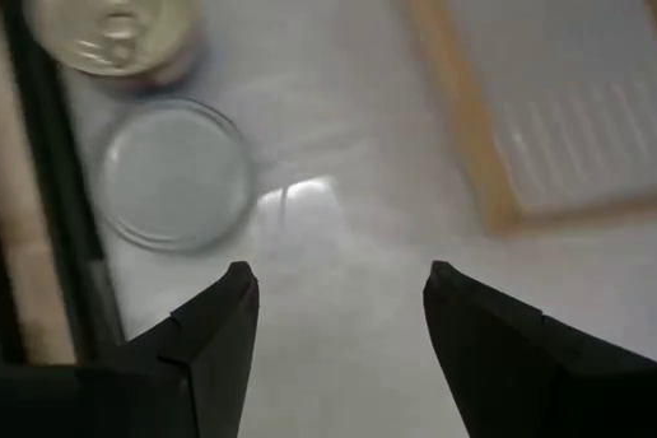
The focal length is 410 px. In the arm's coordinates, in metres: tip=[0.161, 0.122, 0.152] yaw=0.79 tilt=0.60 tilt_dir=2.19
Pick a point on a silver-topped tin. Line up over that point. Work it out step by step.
Silver-topped tin: pixel (173, 172)
Going straight down, the gripper lands at: (290, 301)
Gap right in the image ≈ -0.075 m
Gap up in the image ≈ 0.079 m
Image right, in the arm's axes = (cos(yaw), sin(yaw)) = (cos(0.79), sin(0.79)) = (0.704, 0.710)
Image up, in the arm's axes = (-sin(yaw), cos(yaw)) = (-0.710, 0.704)
Move = gap right · image right + gap up · image up = -0.075 · (0.704, 0.710) + 0.079 · (-0.710, 0.704) = (-0.109, 0.002) m
New position = tip + move = (0.161, 0.122) + (-0.109, 0.002) = (0.052, 0.124) m
Distance to move = √((-0.109)² + 0.002²) = 0.109 m
Lined up to begin with (within 0.02 m)? 0.109 ≥ 0.02, so no
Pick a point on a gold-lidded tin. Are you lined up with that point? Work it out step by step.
Gold-lidded tin: pixel (115, 26)
Going straight down, the gripper lands at: (290, 301)
Gap right in the image ≈ -0.104 m
Gap up in the image ≈ 0.148 m
Image right, in the arm's axes = (cos(yaw), sin(yaw)) = (cos(0.79), sin(0.79)) = (0.704, 0.710)
Image up, in the arm's axes = (-sin(yaw), cos(yaw)) = (-0.710, 0.704)
Move = gap right · image right + gap up · image up = -0.104 · (0.704, 0.710) + 0.148 · (-0.710, 0.704) = (-0.178, 0.030) m
New position = tip + move = (0.161, 0.122) + (-0.178, 0.030) = (-0.017, 0.152) m
Distance to move = √((-0.178)² + 0.030²) = 0.181 m
Lined up (within 0.02 m)? 0.181 ≥ 0.02, so no
